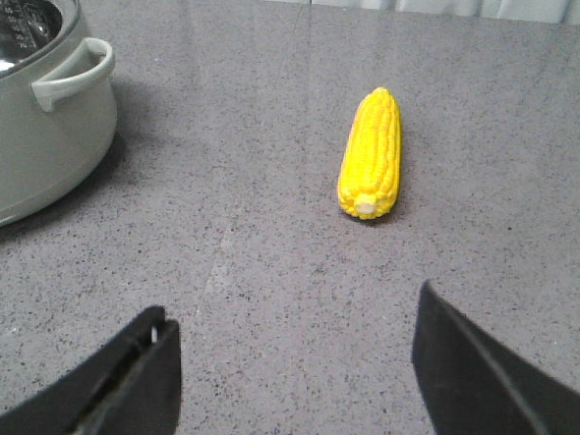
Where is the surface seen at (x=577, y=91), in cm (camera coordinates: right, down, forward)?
(33.1, -14.5, 56.3)

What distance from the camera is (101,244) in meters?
0.397

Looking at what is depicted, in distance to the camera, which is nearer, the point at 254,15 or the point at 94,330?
the point at 94,330

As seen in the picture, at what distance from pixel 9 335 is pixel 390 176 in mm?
305

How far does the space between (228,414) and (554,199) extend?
337 mm

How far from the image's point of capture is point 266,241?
0.402 meters

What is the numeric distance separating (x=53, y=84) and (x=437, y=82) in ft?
1.374

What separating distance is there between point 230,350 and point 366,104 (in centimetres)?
27.2

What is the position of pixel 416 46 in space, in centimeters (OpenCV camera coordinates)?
(16.6, -22.4, 63.5)

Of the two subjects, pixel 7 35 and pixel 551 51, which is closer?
pixel 7 35

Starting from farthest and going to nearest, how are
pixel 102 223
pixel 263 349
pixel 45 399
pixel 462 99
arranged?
1. pixel 462 99
2. pixel 102 223
3. pixel 263 349
4. pixel 45 399

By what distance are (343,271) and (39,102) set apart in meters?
0.257

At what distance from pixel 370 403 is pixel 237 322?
0.105 m

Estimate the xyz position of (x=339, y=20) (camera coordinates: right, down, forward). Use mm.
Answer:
(70, -280, 683)

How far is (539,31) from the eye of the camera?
665mm

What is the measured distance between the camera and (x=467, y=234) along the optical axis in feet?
1.346

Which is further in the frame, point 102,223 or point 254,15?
point 254,15

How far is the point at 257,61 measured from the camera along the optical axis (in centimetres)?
60.2

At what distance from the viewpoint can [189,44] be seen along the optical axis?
0.626 meters

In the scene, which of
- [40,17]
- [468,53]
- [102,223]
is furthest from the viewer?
[468,53]

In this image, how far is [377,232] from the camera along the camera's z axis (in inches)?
16.16

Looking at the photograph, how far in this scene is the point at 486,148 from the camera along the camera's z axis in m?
0.490

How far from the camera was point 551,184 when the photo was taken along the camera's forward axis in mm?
455
